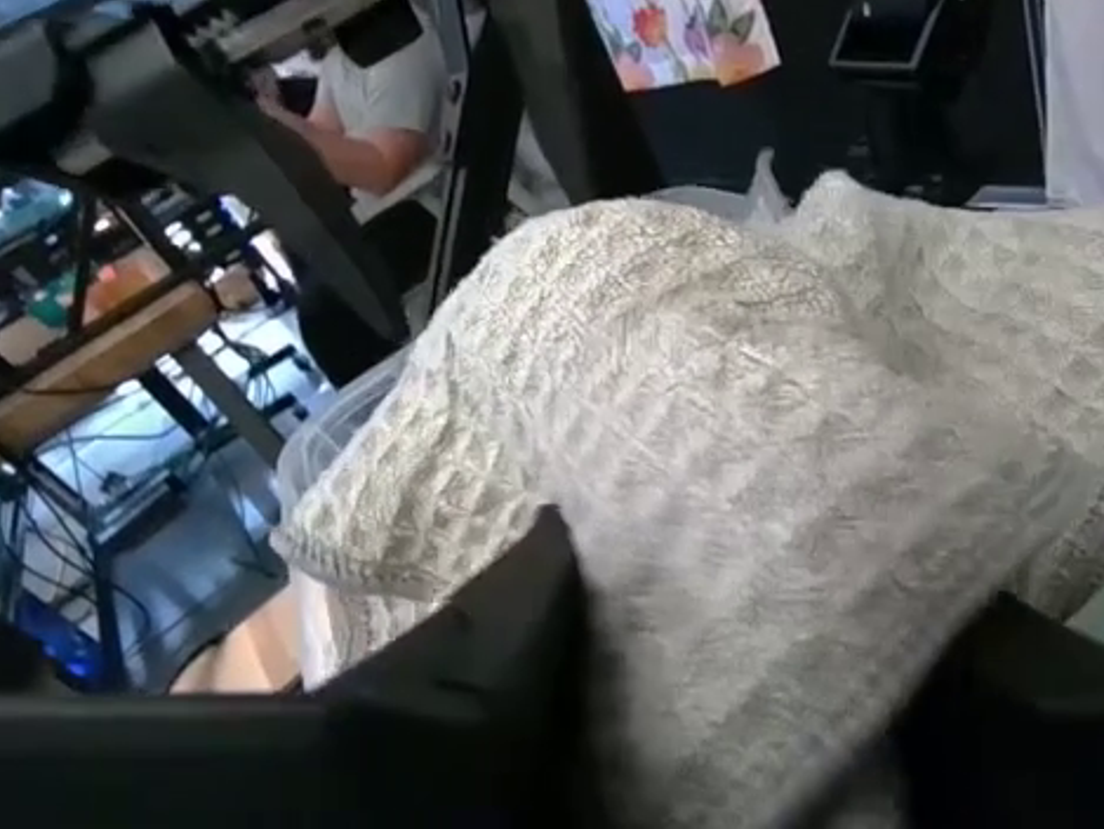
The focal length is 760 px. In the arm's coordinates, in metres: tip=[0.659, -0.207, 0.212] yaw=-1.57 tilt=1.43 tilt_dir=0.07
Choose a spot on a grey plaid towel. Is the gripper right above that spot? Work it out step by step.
Grey plaid towel: pixel (763, 429)
Going straight down, the gripper lands at: (698, 545)
Error right in the picture ≈ 0.017 m
Error up in the picture ≈ -0.017 m (as if seen from straight overhead; perspective puts the point's pixel above the landing spot)
Picture right, in the arm's axes = (cos(yaw), sin(yaw)) = (cos(-1.57), sin(-1.57)) = (0.001, -1.000)
Picture up, in the arm's axes = (-sin(yaw), cos(yaw)) = (1.000, 0.001)
Move = error right * picture right + error up * picture up = 0.017 * (0.001, -1.000) + (-0.017) * (1.000, 0.001) = (-0.017, -0.017) m
New position = tip + move = (0.659, -0.207) + (-0.017, -0.017) = (0.642, -0.224) m
Distance to move = sqrt((-0.017)^2 + (-0.017)^2) = 0.024 m
Lined up (within 0.02 m)? 0.024 >= 0.02, so no
